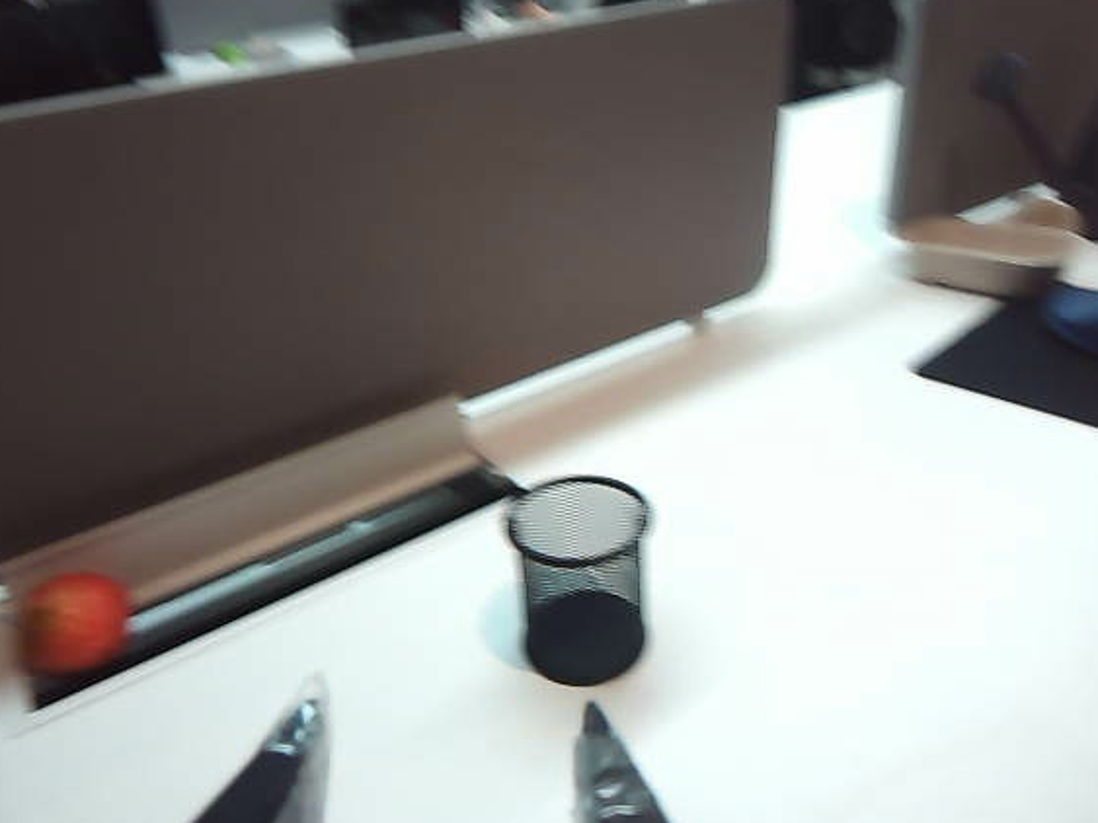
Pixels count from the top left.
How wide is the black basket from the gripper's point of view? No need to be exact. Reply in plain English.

About 73 mm.

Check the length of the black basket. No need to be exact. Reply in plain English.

It comes to about 127 mm.

